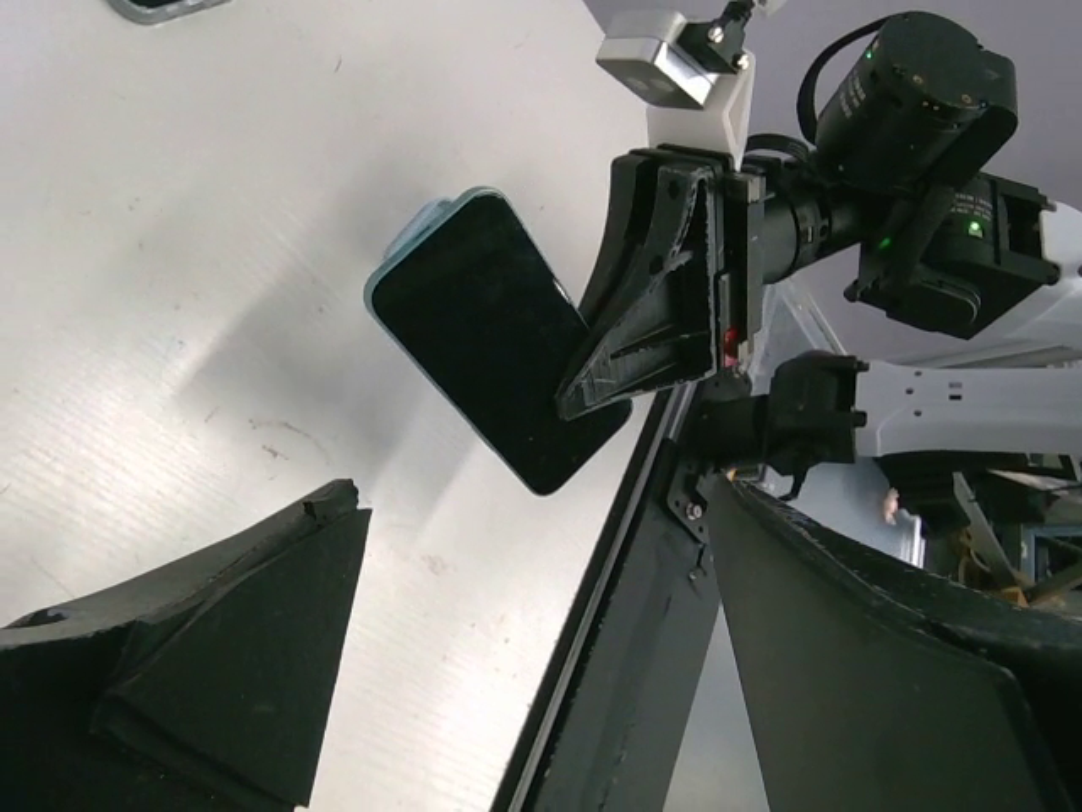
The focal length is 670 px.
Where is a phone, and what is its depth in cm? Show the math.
Position in the image: (464, 291)
Opposite edges: (443, 392), (560, 287)
Size in pixels = sqrt((560 - 443)^2 + (392 - 287)^2) = 157 px
Actual size ≈ 7.1 cm
Depth = focal length * actual size / size in pixels = 670 * 7.1 / 157 = 30.3 cm
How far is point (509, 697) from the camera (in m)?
0.428
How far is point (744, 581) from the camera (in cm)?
12.4
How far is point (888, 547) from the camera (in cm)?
88.7
